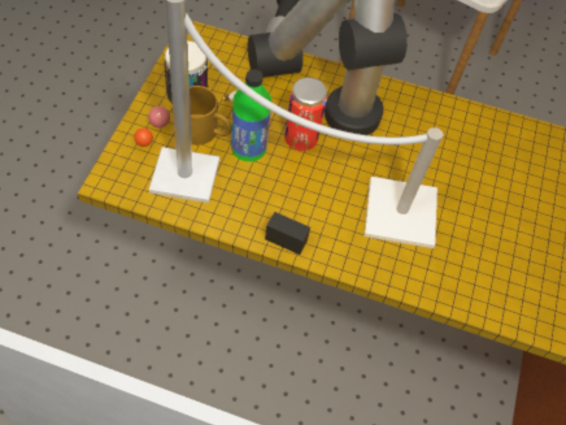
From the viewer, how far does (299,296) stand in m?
1.87

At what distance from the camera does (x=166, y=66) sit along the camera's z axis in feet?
4.33

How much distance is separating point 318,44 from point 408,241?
1.34 metres

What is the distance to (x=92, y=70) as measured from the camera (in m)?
2.26

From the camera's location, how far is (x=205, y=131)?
1312 mm

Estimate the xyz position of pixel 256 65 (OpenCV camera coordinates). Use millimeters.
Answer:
(-55, -296, 1390)

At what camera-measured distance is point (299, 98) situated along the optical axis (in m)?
1.24

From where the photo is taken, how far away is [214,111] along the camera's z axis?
1.29 m

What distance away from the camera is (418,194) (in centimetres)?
130.1

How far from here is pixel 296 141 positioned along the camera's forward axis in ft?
4.34

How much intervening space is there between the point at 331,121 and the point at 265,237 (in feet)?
0.98

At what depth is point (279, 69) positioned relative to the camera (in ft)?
4.60

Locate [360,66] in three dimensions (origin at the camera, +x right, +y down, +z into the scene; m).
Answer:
(0.136, -0.258, 1.233)

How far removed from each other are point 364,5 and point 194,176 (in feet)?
1.40

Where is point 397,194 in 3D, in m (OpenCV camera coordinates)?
(0.215, -0.034, 1.297)
